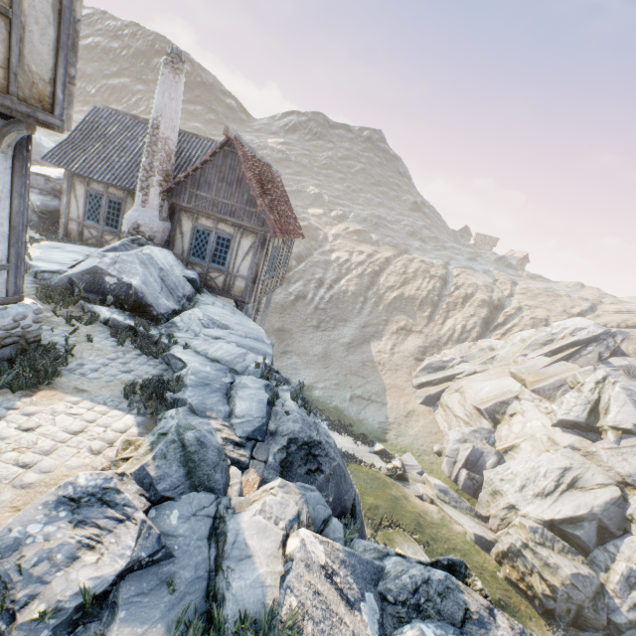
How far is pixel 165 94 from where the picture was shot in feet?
36.8

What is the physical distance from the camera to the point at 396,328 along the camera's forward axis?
38562 millimetres

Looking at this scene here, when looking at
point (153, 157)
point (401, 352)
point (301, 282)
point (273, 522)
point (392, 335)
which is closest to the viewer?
point (273, 522)

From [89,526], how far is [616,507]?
75.2ft

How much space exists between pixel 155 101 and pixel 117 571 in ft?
45.1

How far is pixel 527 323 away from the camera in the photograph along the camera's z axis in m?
38.7

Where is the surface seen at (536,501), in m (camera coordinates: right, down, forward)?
(11.71, 9.85, 17.08)

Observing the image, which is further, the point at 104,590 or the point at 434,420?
the point at 434,420

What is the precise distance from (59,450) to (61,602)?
225cm

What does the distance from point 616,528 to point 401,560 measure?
19325 mm

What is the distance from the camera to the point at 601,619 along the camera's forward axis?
13109mm

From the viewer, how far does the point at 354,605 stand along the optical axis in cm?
340

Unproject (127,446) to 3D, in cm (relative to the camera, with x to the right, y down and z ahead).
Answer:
(-258, 174, 430)

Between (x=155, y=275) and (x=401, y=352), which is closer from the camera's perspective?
(x=155, y=275)

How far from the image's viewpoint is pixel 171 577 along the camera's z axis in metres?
2.89

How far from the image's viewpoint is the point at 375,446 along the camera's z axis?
22.6 meters

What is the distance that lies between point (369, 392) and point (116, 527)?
27287mm

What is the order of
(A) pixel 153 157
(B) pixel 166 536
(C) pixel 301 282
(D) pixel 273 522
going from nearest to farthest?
1. (B) pixel 166 536
2. (D) pixel 273 522
3. (A) pixel 153 157
4. (C) pixel 301 282

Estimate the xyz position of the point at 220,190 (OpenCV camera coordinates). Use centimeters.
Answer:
(-373, -487, 1212)

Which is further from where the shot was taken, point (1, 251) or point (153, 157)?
point (153, 157)

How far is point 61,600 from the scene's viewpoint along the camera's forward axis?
255 centimetres

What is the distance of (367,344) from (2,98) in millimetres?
33577

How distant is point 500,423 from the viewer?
23781mm
